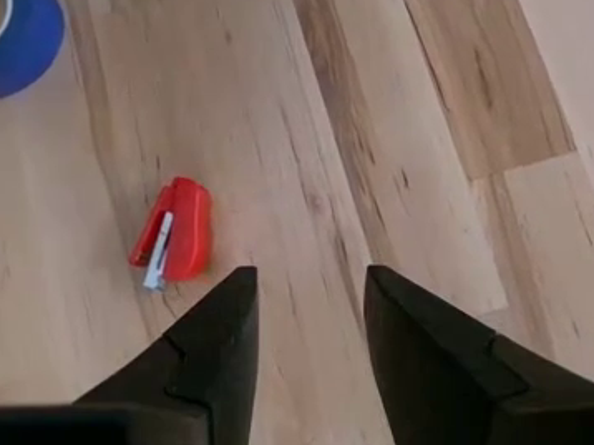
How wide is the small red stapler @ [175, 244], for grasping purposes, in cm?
2.8 cm
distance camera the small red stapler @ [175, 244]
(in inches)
8.1 in
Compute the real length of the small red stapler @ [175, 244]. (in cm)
4.3 cm
